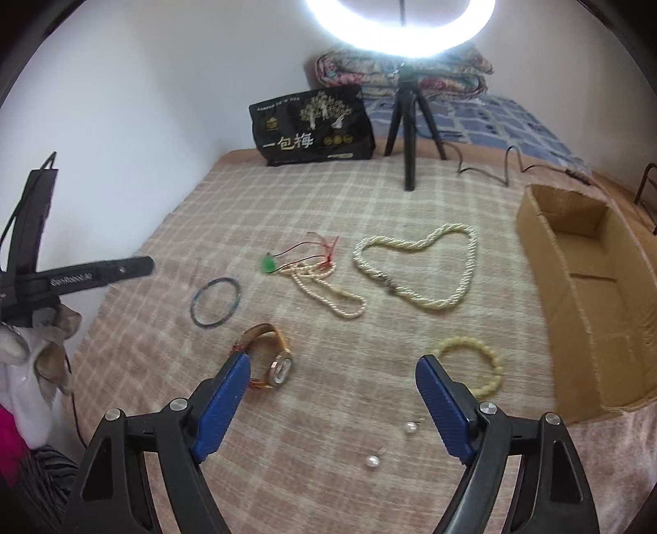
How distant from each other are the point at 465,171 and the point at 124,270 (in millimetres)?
483

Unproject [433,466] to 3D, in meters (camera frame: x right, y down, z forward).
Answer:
(0.076, 0.133, 0.139)

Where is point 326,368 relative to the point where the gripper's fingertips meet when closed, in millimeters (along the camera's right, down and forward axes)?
(-5, 34, 78)

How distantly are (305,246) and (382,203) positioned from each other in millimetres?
125

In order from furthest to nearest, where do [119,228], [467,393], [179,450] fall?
[119,228]
[467,393]
[179,450]

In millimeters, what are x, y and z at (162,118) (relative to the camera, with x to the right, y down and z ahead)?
(-374, -371, 374)

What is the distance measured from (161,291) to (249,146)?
56.2 cm

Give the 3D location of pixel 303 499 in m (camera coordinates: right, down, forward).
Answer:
(-0.021, 0.163, 0.140)

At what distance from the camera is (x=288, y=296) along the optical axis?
26.4cm

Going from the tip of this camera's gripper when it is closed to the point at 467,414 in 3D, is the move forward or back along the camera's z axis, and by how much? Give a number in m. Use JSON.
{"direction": "back", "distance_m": 0.063}

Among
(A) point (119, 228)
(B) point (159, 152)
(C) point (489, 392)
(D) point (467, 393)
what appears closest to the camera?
(D) point (467, 393)

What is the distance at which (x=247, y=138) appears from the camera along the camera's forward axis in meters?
0.650

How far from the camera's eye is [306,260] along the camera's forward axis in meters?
0.292

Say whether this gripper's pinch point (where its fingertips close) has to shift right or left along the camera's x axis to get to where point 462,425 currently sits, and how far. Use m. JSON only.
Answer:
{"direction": "right", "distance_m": 0.041}

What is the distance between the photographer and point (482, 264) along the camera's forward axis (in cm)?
23.6

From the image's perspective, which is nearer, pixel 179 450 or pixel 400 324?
pixel 179 450

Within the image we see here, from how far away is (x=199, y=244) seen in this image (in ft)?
1.177

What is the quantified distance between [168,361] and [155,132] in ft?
1.580

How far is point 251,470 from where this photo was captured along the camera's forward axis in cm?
16.0

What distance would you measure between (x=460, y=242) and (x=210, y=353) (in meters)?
0.303

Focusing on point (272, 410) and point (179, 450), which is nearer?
point (179, 450)

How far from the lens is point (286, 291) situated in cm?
26.9

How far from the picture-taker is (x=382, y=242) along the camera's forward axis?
11.09 inches

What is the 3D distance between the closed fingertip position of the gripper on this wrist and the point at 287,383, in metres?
0.097

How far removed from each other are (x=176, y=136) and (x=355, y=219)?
18.92 inches

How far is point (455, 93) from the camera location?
0.728m

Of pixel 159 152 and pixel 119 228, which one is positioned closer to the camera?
pixel 119 228
